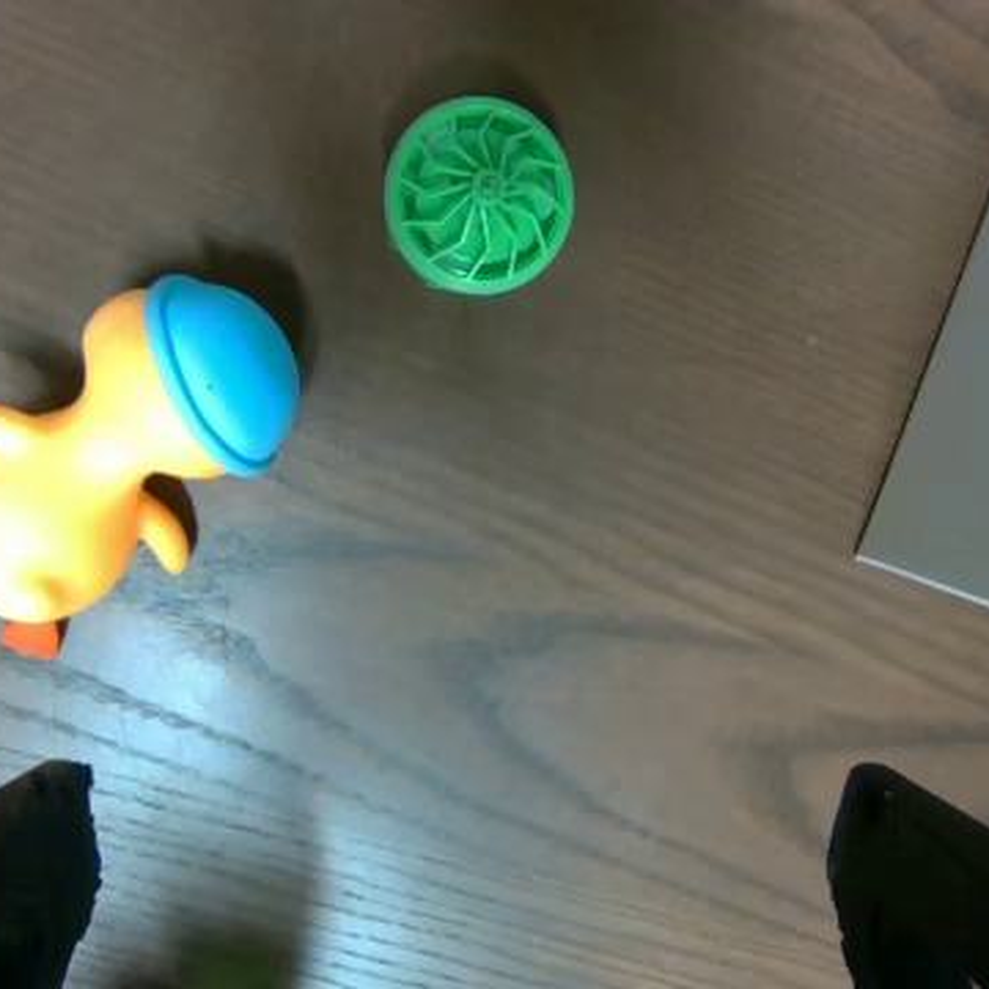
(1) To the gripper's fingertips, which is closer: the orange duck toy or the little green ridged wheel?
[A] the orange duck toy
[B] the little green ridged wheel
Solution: A
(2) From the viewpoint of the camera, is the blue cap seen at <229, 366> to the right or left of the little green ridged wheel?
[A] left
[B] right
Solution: A
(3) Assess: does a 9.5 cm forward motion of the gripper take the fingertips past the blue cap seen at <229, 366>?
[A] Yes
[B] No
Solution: B
